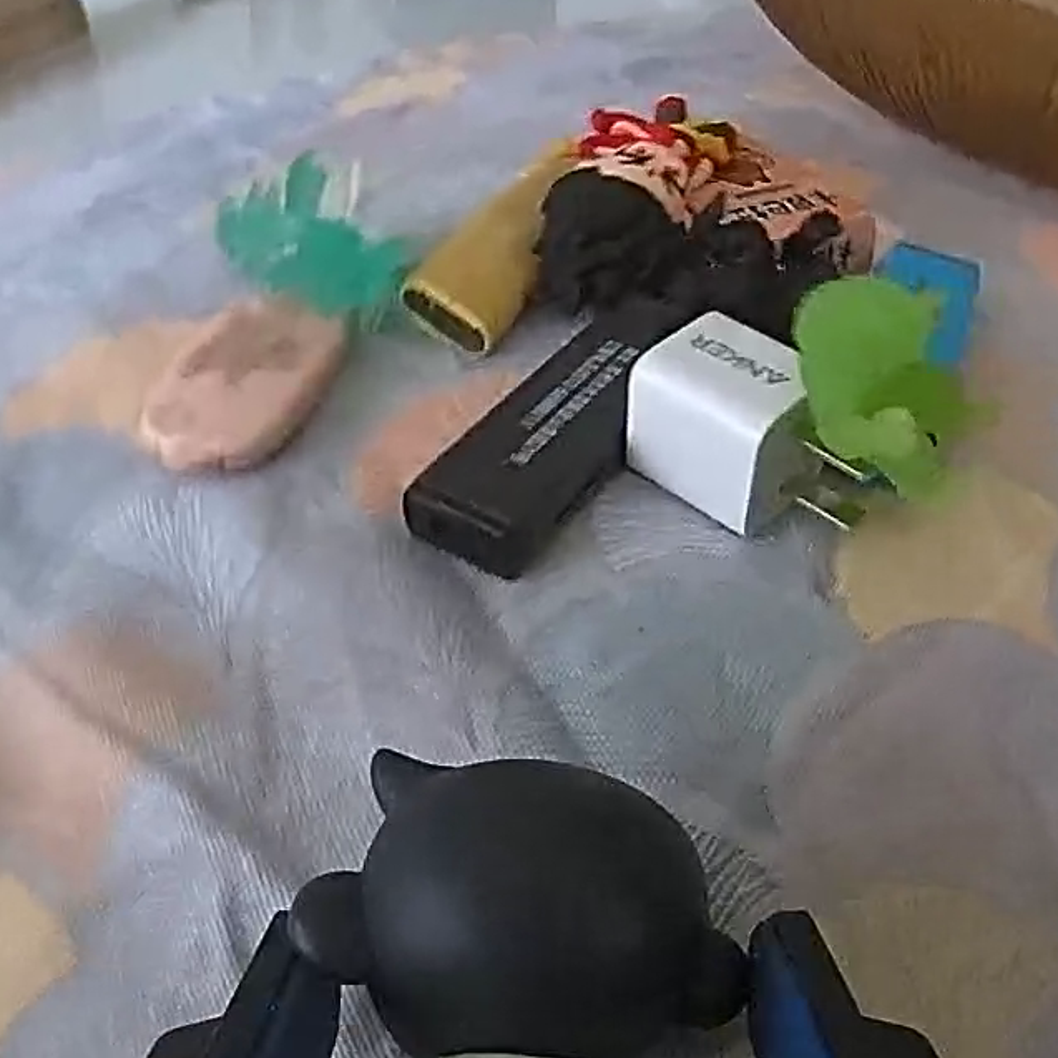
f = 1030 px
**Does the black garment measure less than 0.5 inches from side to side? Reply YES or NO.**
The camera can't see the black garment from here.

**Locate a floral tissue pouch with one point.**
This photo doesn't show any floral tissue pouch.

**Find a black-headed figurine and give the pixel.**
(522, 1027)

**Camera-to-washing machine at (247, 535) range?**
There isn't a washing machine in this view.

